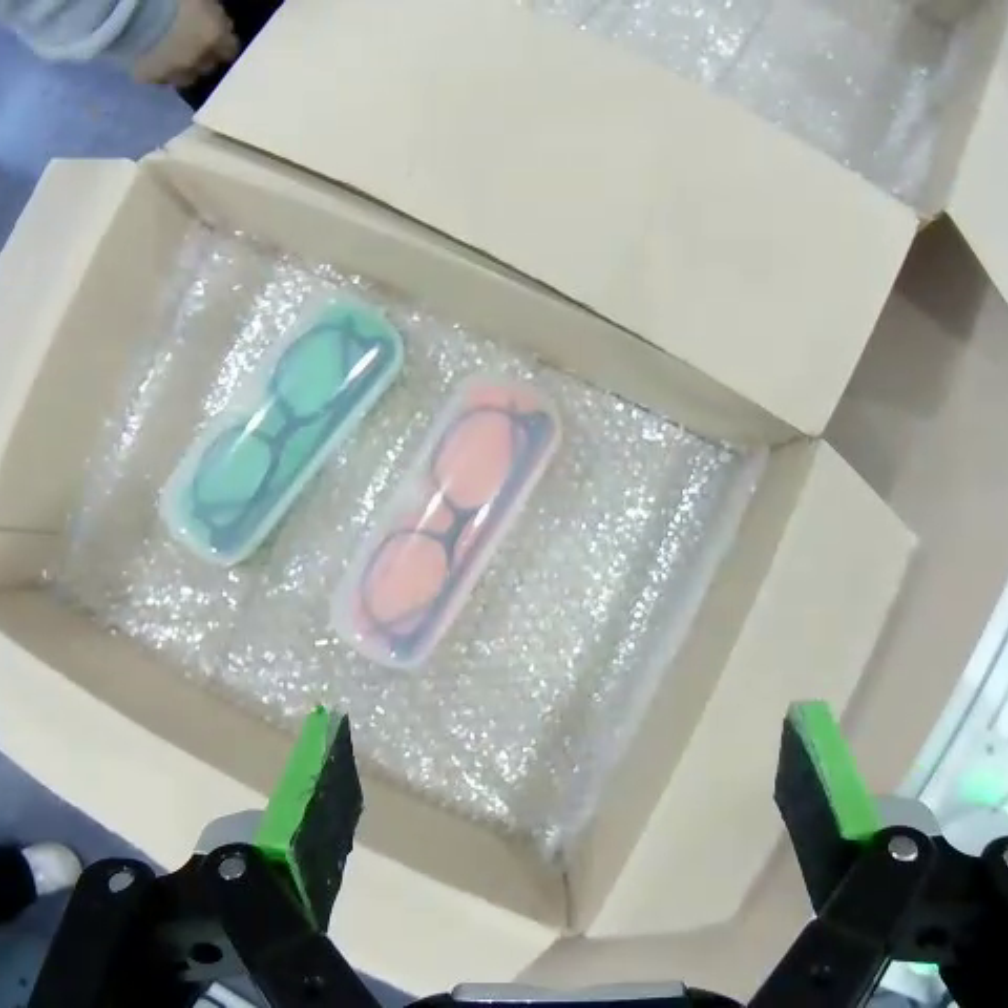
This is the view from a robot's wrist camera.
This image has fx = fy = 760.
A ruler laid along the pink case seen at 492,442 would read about 0.175 metres.
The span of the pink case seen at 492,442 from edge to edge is 0.063 metres.
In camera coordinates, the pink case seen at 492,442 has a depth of 0.417 metres.
